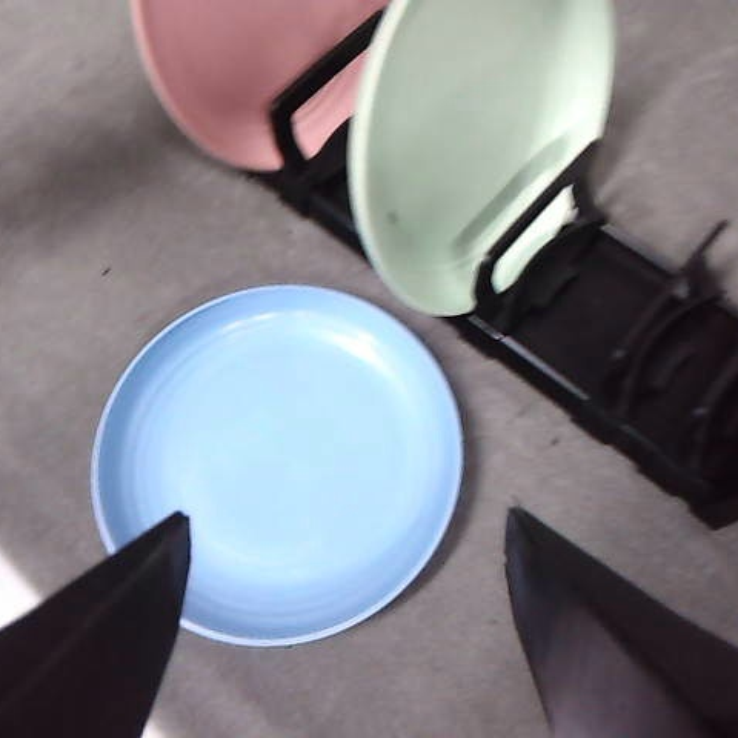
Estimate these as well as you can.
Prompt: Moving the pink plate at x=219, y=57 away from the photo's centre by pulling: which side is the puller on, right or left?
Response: left

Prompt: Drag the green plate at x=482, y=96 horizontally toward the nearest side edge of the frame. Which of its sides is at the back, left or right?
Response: left

